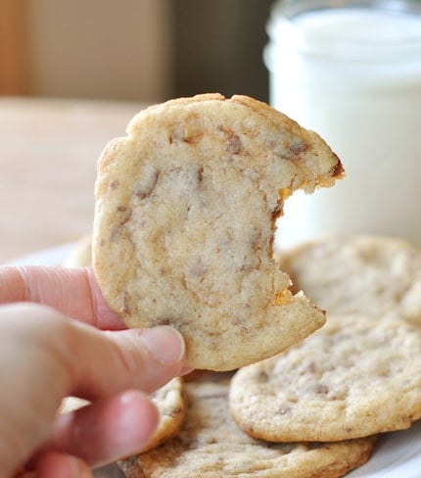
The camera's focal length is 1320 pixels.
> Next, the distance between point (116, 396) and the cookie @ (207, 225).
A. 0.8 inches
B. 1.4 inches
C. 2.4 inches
C
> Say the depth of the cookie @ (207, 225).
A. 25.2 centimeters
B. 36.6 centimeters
B
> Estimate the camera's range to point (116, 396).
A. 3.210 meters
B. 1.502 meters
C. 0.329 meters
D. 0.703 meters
C
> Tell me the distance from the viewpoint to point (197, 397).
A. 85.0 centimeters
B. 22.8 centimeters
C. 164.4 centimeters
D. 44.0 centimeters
D
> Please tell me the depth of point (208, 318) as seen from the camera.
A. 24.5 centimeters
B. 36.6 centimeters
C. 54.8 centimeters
B
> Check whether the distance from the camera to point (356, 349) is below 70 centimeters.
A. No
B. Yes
B
